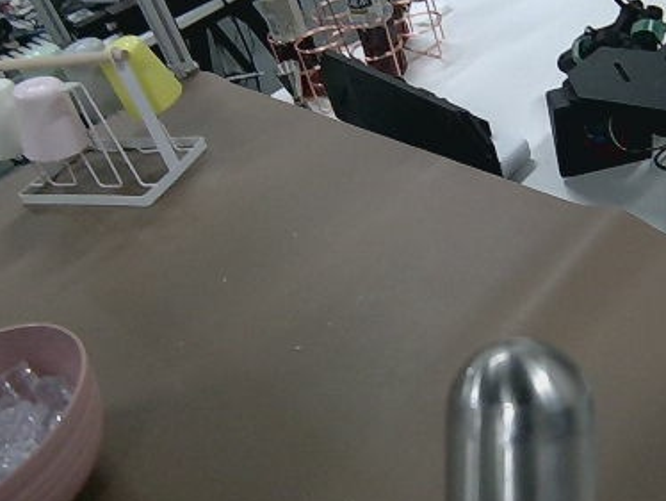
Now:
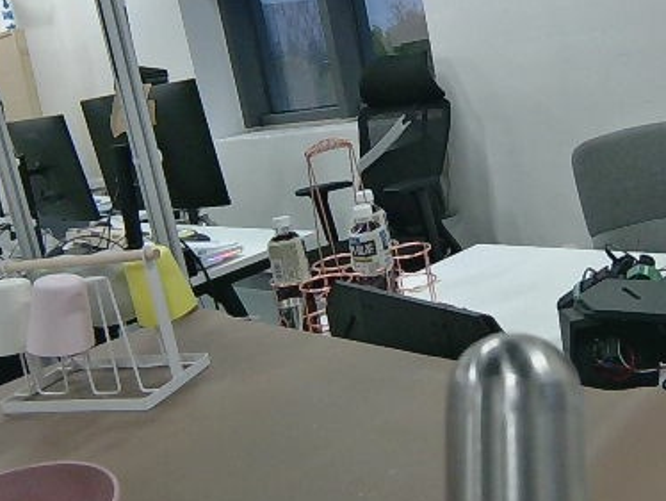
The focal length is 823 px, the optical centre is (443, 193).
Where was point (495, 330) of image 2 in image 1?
[474, 127]
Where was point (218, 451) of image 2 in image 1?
[208, 263]
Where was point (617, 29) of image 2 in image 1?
out of view
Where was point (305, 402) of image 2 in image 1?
[290, 202]
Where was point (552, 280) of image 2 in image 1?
[567, 11]
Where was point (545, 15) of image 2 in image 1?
out of view
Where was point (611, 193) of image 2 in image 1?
out of view
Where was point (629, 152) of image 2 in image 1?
out of view
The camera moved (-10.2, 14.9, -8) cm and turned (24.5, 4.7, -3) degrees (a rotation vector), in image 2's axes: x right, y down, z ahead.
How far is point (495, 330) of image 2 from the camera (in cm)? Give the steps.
In image 1: (474, 127)
Lens distortion: small
Corrected for the turn = (474, 127) rotated by (-24.5, -4.7, 3) degrees = (399, 491)
Shift in y = 491 - 330 = 161 px
Pixels from centre = 491 - 193 = 298 px
Depth = (focal length · move down - pixels from centre · move ahead) / shift = (823 · 14.9 - 298 · (-8)) / 161 = (12262.7 - (-2384)) / 161 = 14646.7 / 161 = 91.0 cm
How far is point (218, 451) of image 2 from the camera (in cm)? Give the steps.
In image 1: (208, 263)
Lens distortion: small
Corrected for the turn = (208, 263) rotated by (-24.5, -4.7, 3) degrees = (78, 647)
Shift in y = 647 - 451 = 196 px
Pixels from centre = 647 - 193 = 454 px
Depth = (focal length · move down - pixels from centre · move ahead) / shift = (823 · 14.9 - 454 · (-8)) / 196 = (12262.7 - (-3632)) / 196 = 15894.7 / 196 = 81.1 cm
